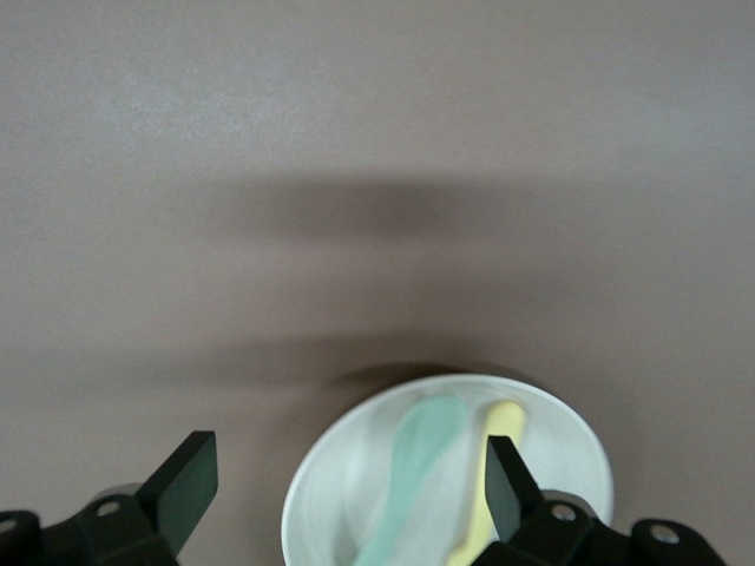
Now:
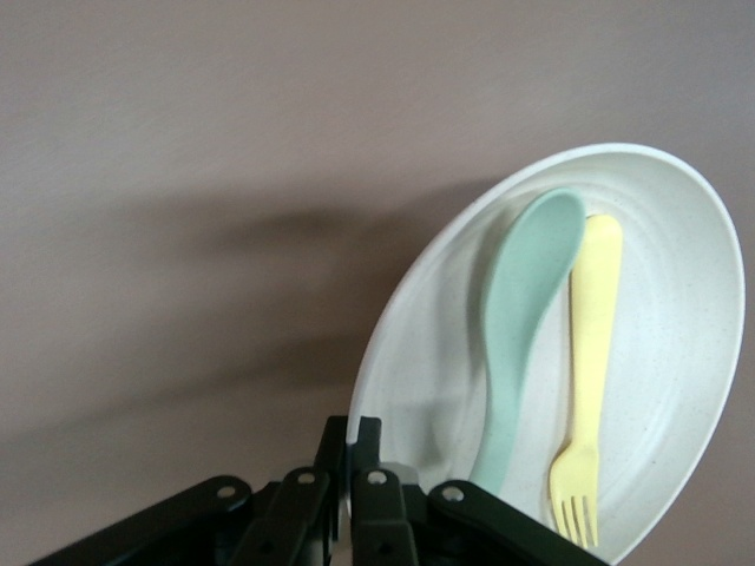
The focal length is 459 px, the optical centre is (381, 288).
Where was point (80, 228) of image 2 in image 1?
[339, 151]
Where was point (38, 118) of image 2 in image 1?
[331, 54]
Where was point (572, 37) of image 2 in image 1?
out of view
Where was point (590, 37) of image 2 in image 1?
out of view
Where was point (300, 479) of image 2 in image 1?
on the gripper
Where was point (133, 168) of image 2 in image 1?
[391, 107]
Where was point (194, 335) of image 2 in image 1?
[401, 261]
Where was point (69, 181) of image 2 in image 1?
[340, 110]
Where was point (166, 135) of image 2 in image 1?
[423, 83]
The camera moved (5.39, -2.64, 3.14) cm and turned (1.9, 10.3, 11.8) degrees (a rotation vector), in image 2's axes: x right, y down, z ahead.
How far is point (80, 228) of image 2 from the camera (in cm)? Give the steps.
Same point in image 1: (339, 151)
Lens distortion: small
Corrected for the turn = (339, 151) rotated by (-1.9, -10.3, -11.8) degrees = (228, 183)
Parallax in x = 228 - 80 = 148 px
Pixels from centre = 228 - 381 = -153 px
Depth = (focal length × move right - pixels from centre × move ahead) / parallax = (459 × 5.39 - (-153) × 3.14) / 148 = (2474.01 - (-480.42)) / 148 = 2954.43 / 148 = 20.0 cm
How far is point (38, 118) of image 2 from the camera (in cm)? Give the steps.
Same point in image 1: (331, 54)
Lens distortion: small
Corrected for the turn = (331, 54) rotated by (-1.9, -10.3, -11.8) degrees = (199, 87)
Parallax in x = 199 - 38 = 161 px
Pixels from centre = 199 - 381 = -182 px
Depth = (focal length × move right - pixels from centre × move ahead) / parallax = (459 × 5.39 - (-182) × 3.14) / 161 = (2474.01 - (-571.48)) / 161 = 3045.49 / 161 = 18.9 cm
